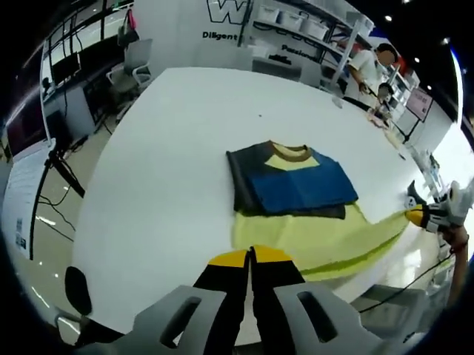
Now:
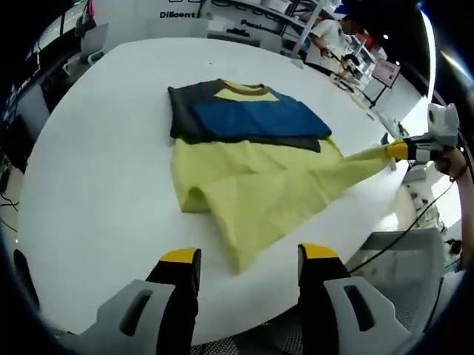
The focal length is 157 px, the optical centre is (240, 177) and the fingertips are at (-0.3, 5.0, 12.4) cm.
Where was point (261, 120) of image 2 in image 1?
[303, 191]
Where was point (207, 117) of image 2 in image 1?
[261, 191]
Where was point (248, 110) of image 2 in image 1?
[294, 181]
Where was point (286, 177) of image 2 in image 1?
[316, 250]
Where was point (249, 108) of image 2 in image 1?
[295, 178]
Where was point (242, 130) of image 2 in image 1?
[287, 205]
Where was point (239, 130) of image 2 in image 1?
[285, 205]
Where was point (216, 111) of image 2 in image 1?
[268, 184]
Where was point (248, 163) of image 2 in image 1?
[288, 234]
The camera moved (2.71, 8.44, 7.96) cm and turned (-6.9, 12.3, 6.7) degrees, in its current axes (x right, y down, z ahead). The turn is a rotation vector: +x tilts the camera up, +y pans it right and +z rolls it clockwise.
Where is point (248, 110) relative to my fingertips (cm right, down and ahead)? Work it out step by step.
Match in image 1: (294, 181)
Lens distortion: too large to triangulate
Estimated depth: about 27.7 cm
Right of the camera: about 1.5 cm
Down from the camera: about -12.6 cm
Offset = (right, down, depth) - fingertips = (1.5, -12.6, 27.7) - (-0.3, 5.0, 12.4) = (1.8, -17.6, 15.3) cm
Between the fingers? no
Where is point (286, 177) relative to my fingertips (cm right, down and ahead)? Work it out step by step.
Match in image 1: (316, 250)
Lens distortion: too large to triangulate
Estimated depth: about 21.4 cm
Right of the camera: about 6.5 cm
Down from the camera: about 0.1 cm
Offset = (right, down, depth) - fingertips = (6.5, 0.1, 21.4) - (-0.3, 5.0, 12.4) = (6.8, -4.9, 9.0) cm
Between the fingers? no
